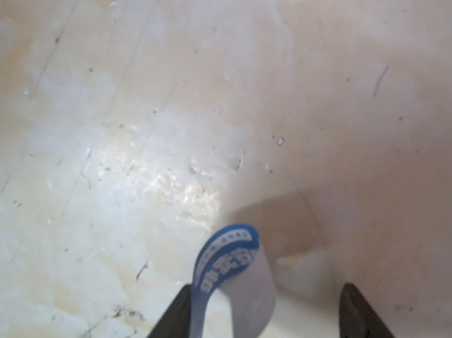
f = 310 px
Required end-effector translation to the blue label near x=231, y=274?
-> Left by 0.4in, up by 0.4in, forward by 0.1in.
